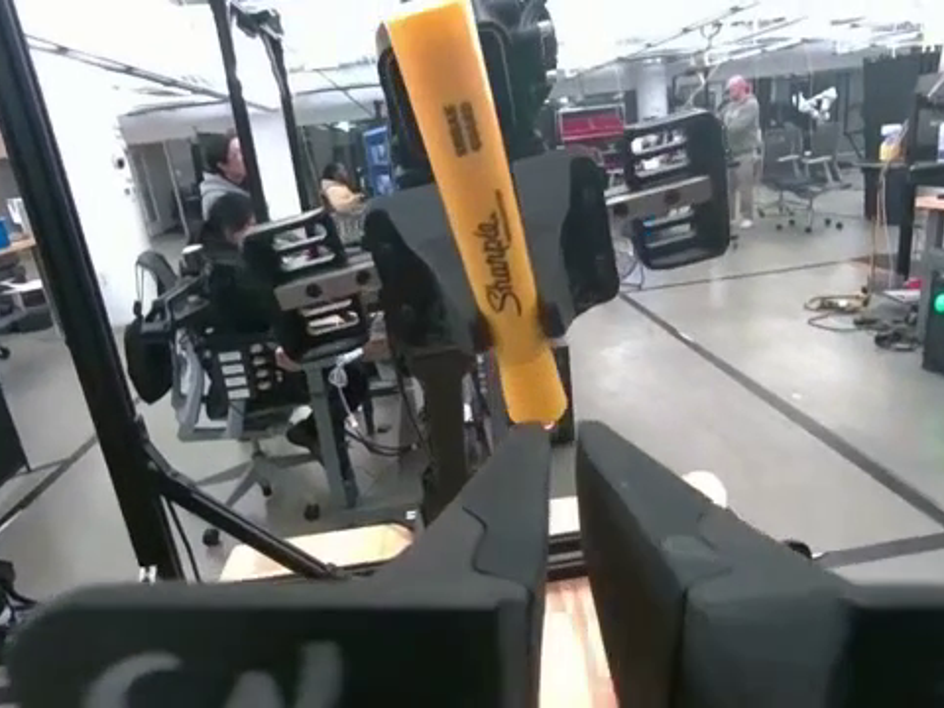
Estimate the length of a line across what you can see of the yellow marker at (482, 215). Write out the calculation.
Real span ≈ 1.8 cm
Edges: (450, 224), (517, 207)
Span in pixels = sqrt((517 - 450)^2 + (224 - 207)^2) = 69 px
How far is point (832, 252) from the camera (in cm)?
564.8
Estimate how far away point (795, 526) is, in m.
2.306
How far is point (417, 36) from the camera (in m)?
0.135
